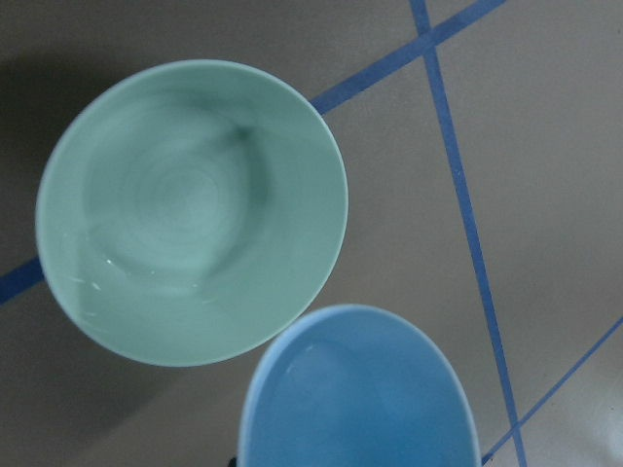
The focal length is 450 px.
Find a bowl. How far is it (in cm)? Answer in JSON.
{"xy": [193, 198], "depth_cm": 20.3}
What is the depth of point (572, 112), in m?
0.34
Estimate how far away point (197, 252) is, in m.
0.21
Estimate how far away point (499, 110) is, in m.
0.29
